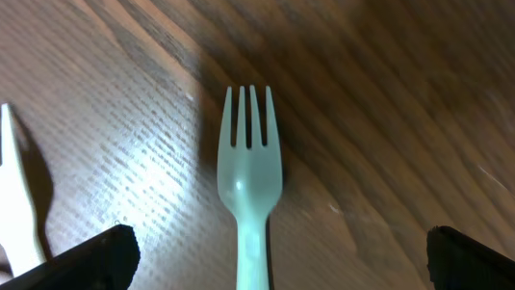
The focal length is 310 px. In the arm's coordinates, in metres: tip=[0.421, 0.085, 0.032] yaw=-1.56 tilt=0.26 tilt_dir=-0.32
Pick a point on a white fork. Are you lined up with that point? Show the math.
White fork: at (249, 167)
Where the gripper would land: (269, 199)
Gap right in the picture ≈ -0.008 m
Gap up in the picture ≈ 0.014 m
Picture right, in the arm's axes = (cos(yaw), sin(yaw)) = (cos(-1.56), sin(-1.56)) = (0.011, -1.000)
Picture up, in the arm's axes = (-sin(yaw), cos(yaw)) = (1.000, 0.011)
Move = gap right × picture right + gap up × picture up = -0.008 × (0.011, -1.000) + 0.014 × (1.000, 0.011) = (0.014, 0.008) m
Goal = tip + move = (0.421, 0.085) + (0.014, 0.008) = (0.435, 0.093) m
Length of the move = √(0.014² + 0.008²) = 0.016 m
Lined up (within 0.02 m)? 0.016 < 0.02, so yes
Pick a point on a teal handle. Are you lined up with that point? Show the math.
Teal handle: at (253, 281)
Where the gripper would land: (269, 199)
Gap right in the picture ≈ -0.006 m
Gap up in the picture ≈ -0.045 m
Picture right, in the arm's axes = (cos(yaw), sin(yaw)) = (cos(-1.56), sin(-1.56)) = (0.011, -1.000)
Picture up, in the arm's axes = (-sin(yaw), cos(yaw)) = (1.000, 0.011)
Move = gap right × picture right + gap up × picture up = -0.006 × (0.011, -1.000) + (-0.045) × (1.000, 0.011) = (-0.045, 0.006) m
Goal = tip + move = (0.421, 0.085) + (-0.045, 0.006) = (0.376, 0.091) m
Length of the move = √((-0.045)² + 0.006²) = 0.045 m
Lined up (within 0.02 m)? 0.045 ≥ 0.02, so no
